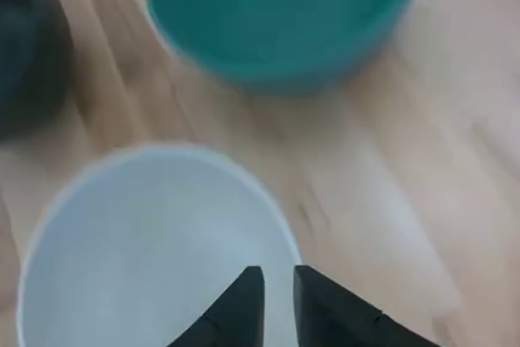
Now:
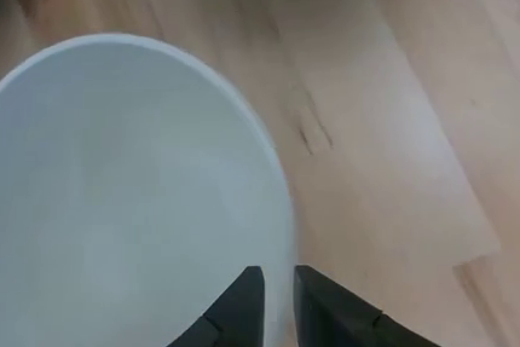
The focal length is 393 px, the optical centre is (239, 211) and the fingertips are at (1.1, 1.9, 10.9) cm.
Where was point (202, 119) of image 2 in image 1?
[229, 203]
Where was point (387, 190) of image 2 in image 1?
[373, 257]
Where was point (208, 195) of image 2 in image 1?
[230, 262]
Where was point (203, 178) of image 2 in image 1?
[227, 249]
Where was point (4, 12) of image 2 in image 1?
[67, 119]
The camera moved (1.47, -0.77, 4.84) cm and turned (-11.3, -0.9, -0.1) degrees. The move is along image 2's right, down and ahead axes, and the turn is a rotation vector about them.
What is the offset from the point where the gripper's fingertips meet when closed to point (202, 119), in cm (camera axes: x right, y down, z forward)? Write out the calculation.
Match in image 1: (229, 203)
Lens distortion: small
Without the rotation = (229, 203) rotated by (11.3, 0.9, 0.1) degrees = (235, 124)
Parallax in x = 235 - 202 = 33 px
Pixels from centre = 235 - 239 = -4 px
Depth = (focal length * move right - pixels from centre * move ahead) / parallax = (393 * 1.47 - (-4) * 4.84) / 33 = (577.71 - (-19.36)) / 33 = 597.07 / 33 = 18.1 cm
Right of the camera = (x - centre x) * depth / focal length = (202 - 239) * 18.1 / 393 = -1.7 cm
Down from the camera = (y - centre y) * depth / focal length = (119 - 211) * 18.1 / 393 = -4.2 cm
Offset = (right, down, depth) - fingertips = (-1.7, -4.2, 18.1) - (1.1, 1.9, 10.9) = (-2.8, -6.1, 7.2) cm
If I closed now, would that point be between the fingertips? no
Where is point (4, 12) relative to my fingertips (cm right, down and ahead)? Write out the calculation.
Match in image 1: (67, 119)
Lens distortion: small
Without the rotation = (67, 119) rotated by (11.3, 0.9, 0.1) degrees = (63, 33)
Parallax in x = 63 - 4 = 59 px
Pixels from centre = 63 - 239 = -176 px
Depth = (focal length * move right - pixels from centre * move ahead) / parallax = (393 * 1.47 - (-176) * 4.84) / 59 = (577.71 - (-851.84)) / 59 = 1429.55 / 59 = 24.2 cm
Right of the camera: about -14.7 cm
Down from the camera: about -12.4 cm
Offset = (right, down, depth) - fingertips = (-14.7, -12.4, 24.2) - (1.1, 1.9, 10.9) = (-15.8, -14.3, 13.3) cm
If I closed now, would that point be between the fingertips? no
